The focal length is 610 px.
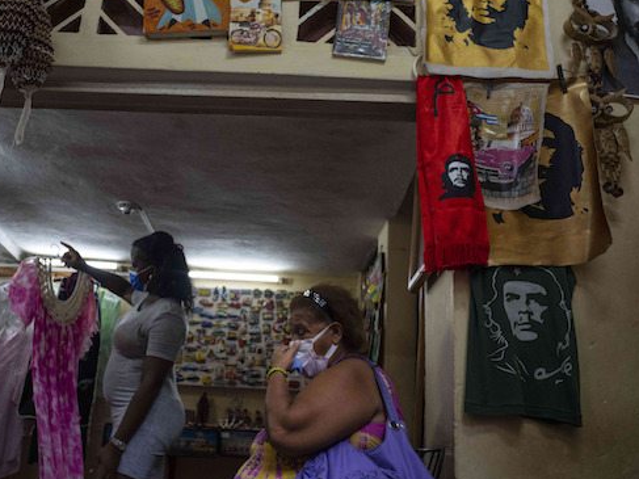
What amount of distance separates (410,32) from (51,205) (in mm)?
3574

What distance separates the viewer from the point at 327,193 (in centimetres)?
467

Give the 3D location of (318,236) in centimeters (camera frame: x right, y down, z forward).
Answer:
(-2, -2, 566)

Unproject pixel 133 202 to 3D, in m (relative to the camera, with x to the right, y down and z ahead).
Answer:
(-1.54, -0.30, 4.93)

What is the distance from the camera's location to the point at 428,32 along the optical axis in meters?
2.81

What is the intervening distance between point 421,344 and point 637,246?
110 cm

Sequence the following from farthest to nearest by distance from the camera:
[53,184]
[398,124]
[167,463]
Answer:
1. [167,463]
2. [53,184]
3. [398,124]

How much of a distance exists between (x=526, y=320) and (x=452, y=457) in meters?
0.63

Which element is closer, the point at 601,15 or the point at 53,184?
the point at 601,15

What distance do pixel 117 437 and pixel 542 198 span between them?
2119 millimetres

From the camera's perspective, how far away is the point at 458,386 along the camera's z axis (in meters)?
2.48

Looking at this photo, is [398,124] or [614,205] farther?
[398,124]

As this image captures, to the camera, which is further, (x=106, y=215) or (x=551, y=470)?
(x=106, y=215)

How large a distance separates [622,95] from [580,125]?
0.86 ft

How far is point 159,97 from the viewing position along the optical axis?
2812mm

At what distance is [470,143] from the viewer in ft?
8.79

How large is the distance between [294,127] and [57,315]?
1.98 metres

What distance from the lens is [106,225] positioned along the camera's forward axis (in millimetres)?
5518

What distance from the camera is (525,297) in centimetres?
258

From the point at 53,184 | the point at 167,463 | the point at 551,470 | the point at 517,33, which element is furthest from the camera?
the point at 167,463

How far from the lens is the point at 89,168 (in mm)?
4339

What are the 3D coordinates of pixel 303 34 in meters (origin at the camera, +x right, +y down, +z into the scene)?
(-0.08, -0.94, 2.82)

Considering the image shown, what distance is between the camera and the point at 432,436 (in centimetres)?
280
